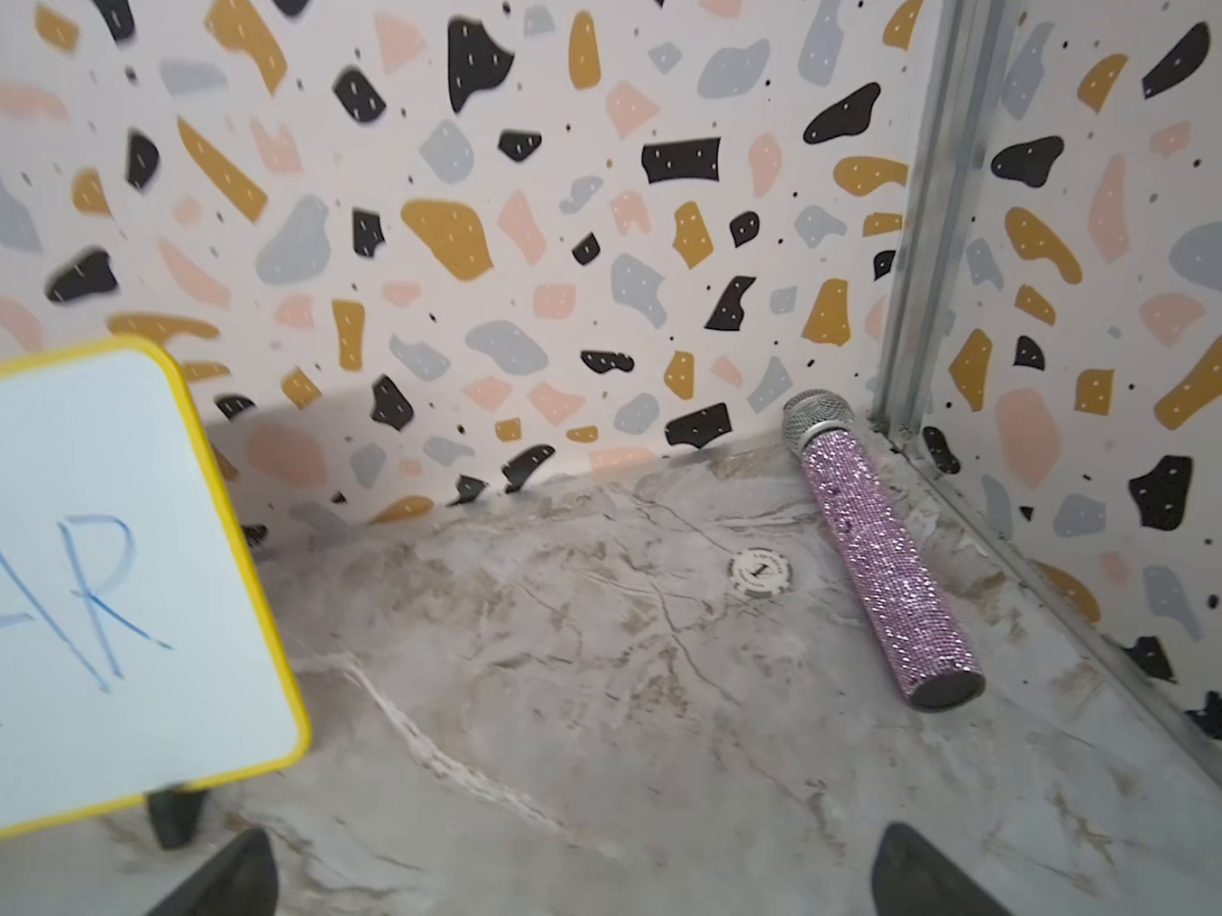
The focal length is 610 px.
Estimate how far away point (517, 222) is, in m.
0.406
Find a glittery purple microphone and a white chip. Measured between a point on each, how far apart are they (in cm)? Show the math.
Glittery purple microphone: at (880, 546), depth ≈ 34.5 cm
White chip: at (758, 573), depth ≈ 39.2 cm
Difference across the image ≈ 5.8 cm
Depth difference = 39.2 − 34.5 = 4.7 cm
Distance = √(difference across the image² + depth difference²) = √(5.8² + 4.7²) = 7.5 cm
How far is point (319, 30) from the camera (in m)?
0.334
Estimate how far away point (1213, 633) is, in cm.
31.7
